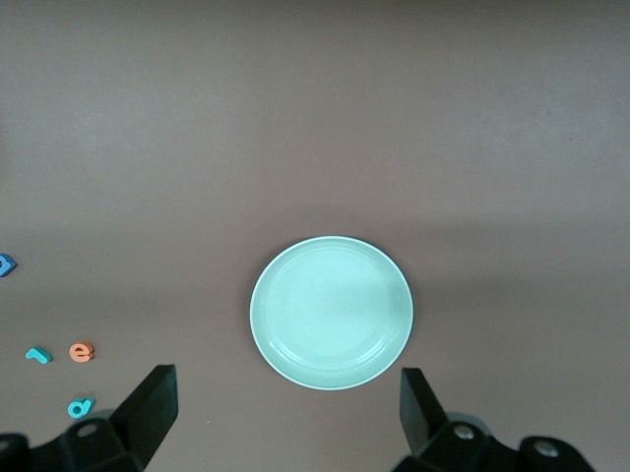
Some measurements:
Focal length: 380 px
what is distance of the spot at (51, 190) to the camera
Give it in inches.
I'd estimate 18 inches.
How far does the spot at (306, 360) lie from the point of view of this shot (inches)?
Around 19 inches.
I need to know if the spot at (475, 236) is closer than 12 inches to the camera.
no
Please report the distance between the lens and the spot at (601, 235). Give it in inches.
It's roughly 19 inches from the lens.
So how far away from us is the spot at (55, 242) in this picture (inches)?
Approximately 18 inches.
